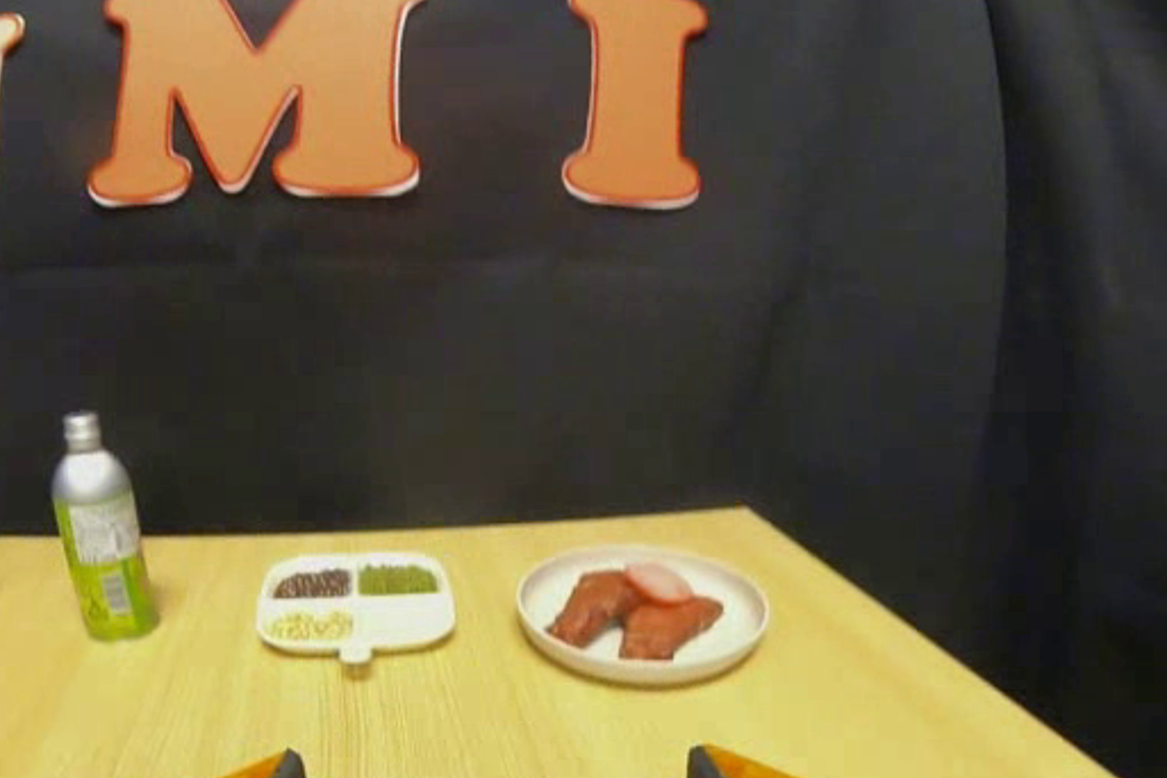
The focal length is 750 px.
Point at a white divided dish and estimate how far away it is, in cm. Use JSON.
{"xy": [356, 606], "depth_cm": 57.8}
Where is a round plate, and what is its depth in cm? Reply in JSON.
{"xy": [719, 610], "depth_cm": 55.8}
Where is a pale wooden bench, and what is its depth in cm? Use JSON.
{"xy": [483, 726], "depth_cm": 44.6}
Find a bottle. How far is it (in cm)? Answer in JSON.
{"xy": [98, 531], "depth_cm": 49.1}
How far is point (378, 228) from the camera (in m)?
0.732
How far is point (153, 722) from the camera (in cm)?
42.7
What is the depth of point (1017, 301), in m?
0.772
